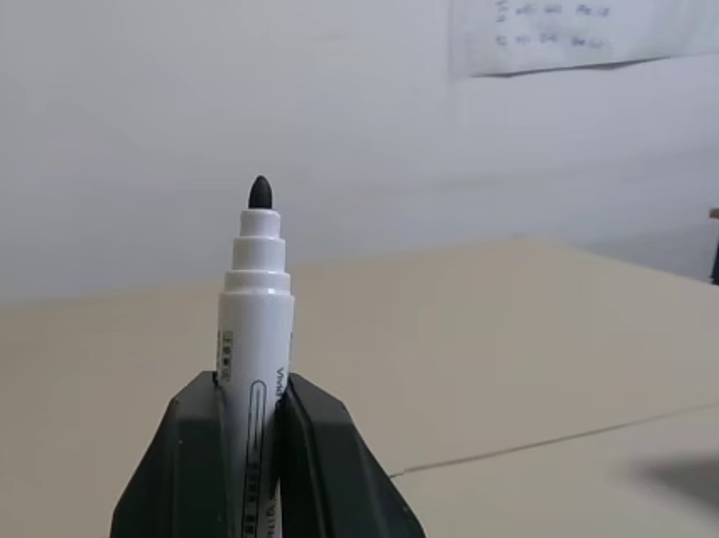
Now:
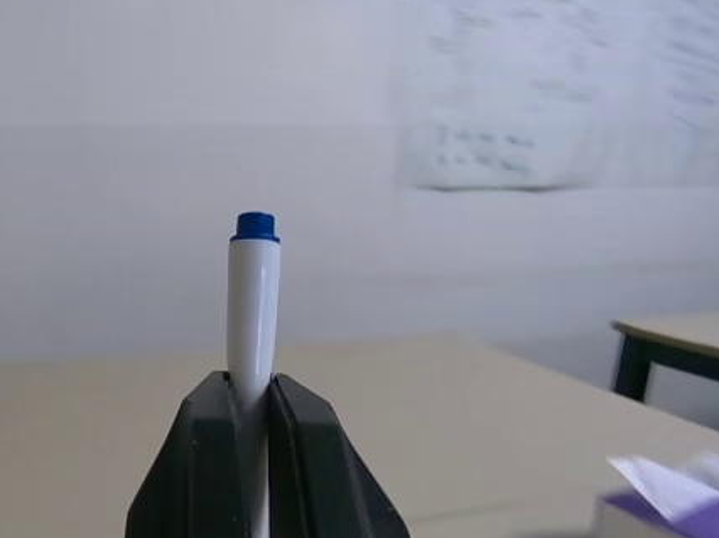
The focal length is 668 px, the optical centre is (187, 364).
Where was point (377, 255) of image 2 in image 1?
[430, 160]
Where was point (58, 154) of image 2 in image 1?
[64, 75]
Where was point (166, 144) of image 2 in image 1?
[183, 52]
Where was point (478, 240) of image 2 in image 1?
[546, 132]
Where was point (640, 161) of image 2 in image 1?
out of view
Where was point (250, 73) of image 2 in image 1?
out of view
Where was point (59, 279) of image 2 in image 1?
[80, 215]
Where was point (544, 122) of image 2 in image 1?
out of view
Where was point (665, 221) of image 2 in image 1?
out of view
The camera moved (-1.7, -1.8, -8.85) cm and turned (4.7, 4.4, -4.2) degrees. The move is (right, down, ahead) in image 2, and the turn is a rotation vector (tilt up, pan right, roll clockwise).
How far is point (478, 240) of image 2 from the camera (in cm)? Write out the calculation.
Same point in image 1: (546, 132)
Lens distortion: small
Corrected for the turn = (546, 132) rotated by (-4.7, -4.4, 4.2) degrees = (488, 222)
Parallax in y = 222 − 240 = -18 px
Pixels from centre = 222 − 364 = -142 px
Depth = (focal length × move down − pixels from centre × move ahead) / parallax = (668 × (-1.8) − (-142) × (-8.85)) / (-18) = (-1202.4 − 1256.7) / (-18) = -2459.1 / (-18) = 136.6 cm
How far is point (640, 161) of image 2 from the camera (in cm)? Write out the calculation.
Same point in image 1: out of view, so can't triangulate
Depth by eye ≈ 142.7 cm
